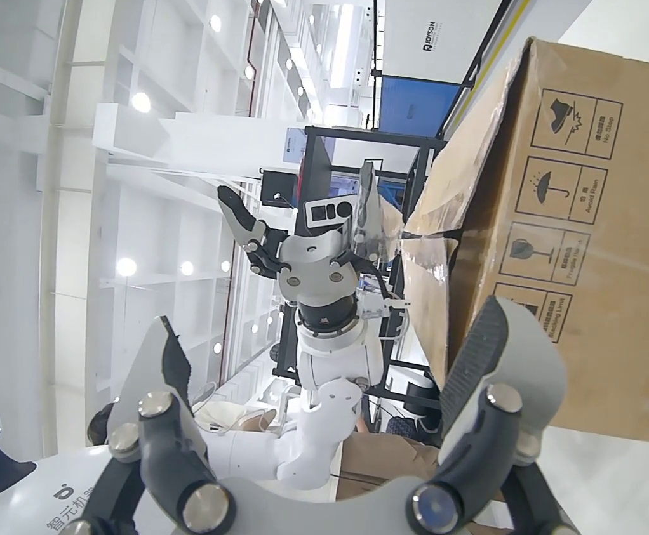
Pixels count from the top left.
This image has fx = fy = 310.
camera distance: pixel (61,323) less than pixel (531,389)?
nope

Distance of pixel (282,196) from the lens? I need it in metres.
approximately 3.66 meters

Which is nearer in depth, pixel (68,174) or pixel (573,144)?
pixel (573,144)

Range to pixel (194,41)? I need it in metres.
approximately 4.41 meters

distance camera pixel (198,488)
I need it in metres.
approximately 0.06 meters

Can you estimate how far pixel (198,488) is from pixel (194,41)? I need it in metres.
approximately 5.70 meters

